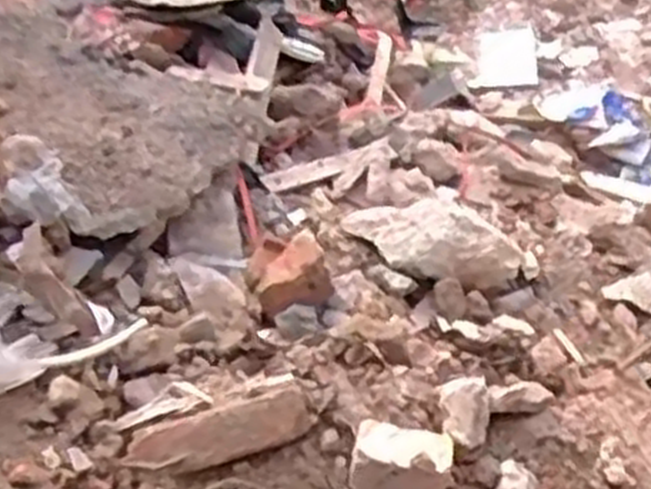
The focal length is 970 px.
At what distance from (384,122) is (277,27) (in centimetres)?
21.6

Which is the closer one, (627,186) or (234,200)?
(234,200)

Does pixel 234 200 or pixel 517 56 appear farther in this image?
pixel 517 56

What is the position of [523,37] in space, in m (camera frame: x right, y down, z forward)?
(0.349, -0.364, 1.692)

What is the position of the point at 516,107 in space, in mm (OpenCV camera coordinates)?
(306, -219, 1548)

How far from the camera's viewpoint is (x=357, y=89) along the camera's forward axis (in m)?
1.513

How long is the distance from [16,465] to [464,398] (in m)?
0.392

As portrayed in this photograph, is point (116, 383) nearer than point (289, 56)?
Yes

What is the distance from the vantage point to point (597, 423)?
98.2 cm

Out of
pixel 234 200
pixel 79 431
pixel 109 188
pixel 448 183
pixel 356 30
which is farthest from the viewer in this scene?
pixel 356 30

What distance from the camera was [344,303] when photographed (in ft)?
3.526

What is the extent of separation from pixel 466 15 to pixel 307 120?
657 mm

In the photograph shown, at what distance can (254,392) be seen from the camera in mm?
882

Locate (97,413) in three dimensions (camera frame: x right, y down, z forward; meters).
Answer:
(-0.198, 0.147, 0.857)

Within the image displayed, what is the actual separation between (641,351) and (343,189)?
0.408 metres

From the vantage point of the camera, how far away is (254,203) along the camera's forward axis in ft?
3.818

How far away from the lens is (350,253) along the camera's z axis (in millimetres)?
1140

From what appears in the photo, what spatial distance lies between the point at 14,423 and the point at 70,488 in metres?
0.070

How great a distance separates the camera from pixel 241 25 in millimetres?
1344

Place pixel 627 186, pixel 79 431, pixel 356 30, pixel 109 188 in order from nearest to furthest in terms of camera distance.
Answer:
pixel 79 431 → pixel 109 188 → pixel 627 186 → pixel 356 30

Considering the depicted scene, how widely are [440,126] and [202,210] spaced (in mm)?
476

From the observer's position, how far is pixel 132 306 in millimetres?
995

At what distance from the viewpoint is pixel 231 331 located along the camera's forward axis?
3.222 feet
